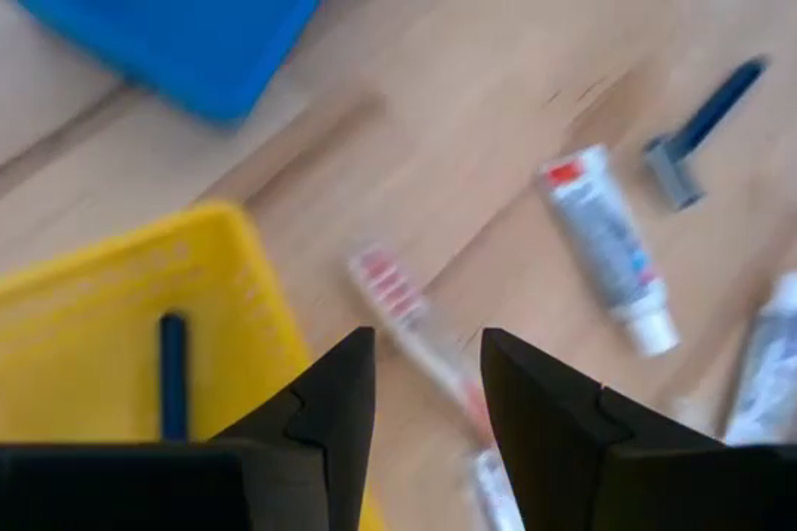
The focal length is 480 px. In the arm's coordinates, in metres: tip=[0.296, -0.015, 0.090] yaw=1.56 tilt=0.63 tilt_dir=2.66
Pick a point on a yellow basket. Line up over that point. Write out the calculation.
Yellow basket: at (34, 347)
Going straight down, the gripper lands at: (341, 360)
Offset right in the picture ≈ -0.108 m
Offset up in the picture ≈ 0.003 m
Picture right, in the arm's axes = (cos(yaw), sin(yaw)) = (cos(1.56), sin(1.56)) = (0.011, 1.000)
Picture up, in the arm's axes = (-sin(yaw), cos(yaw)) = (-1.000, 0.011)
Move = offset right * picture right + offset up * picture up = -0.108 * (0.011, 1.000) + 0.003 * (-1.000, 0.011) = (-0.004, -0.108) m
Goal = tip + move = (0.296, -0.015) + (-0.004, -0.108) = (0.292, -0.123) m
Length of the move = sqrt((-0.004)^2 + (-0.108)^2) = 0.108 m
Lined up to begin with (within 0.02 m)? 0.108 >= 0.02, so no
